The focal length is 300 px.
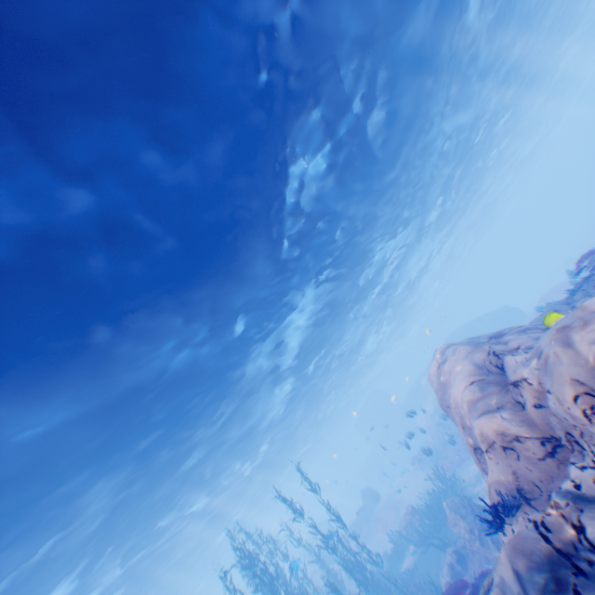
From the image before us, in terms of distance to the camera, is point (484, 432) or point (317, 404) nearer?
point (484, 432)

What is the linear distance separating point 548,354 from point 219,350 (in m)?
11.6

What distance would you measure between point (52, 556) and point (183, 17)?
1962cm

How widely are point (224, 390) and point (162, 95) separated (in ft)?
43.3

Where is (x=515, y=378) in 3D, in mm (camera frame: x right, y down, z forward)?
(3988, 1488, 5441)

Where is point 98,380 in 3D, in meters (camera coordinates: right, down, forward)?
(-6.27, 2.62, 9.35)

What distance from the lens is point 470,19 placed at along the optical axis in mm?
13695

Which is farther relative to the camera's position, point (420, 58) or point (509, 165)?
point (509, 165)

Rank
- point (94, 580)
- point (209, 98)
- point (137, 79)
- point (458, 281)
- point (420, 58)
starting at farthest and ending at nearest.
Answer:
point (458, 281) > point (94, 580) > point (420, 58) > point (209, 98) > point (137, 79)

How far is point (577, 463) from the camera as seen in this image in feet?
12.6

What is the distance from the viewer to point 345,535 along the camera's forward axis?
28.2 meters

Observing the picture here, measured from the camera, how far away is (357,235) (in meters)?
17.3

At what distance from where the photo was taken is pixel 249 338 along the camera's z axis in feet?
48.3

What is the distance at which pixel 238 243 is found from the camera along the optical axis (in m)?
10.6

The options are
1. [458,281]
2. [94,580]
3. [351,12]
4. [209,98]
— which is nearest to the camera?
[209,98]

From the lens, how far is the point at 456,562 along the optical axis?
1204cm

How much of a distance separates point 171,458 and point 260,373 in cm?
629

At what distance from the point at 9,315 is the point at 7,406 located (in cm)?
287

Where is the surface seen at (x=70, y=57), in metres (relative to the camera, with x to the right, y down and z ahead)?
(-3.94, -4.17, 5.16)

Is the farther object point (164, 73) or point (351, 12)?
point (351, 12)

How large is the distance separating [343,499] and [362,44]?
61034 mm

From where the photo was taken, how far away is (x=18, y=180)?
5.52 m

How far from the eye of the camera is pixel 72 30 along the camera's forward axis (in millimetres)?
5012
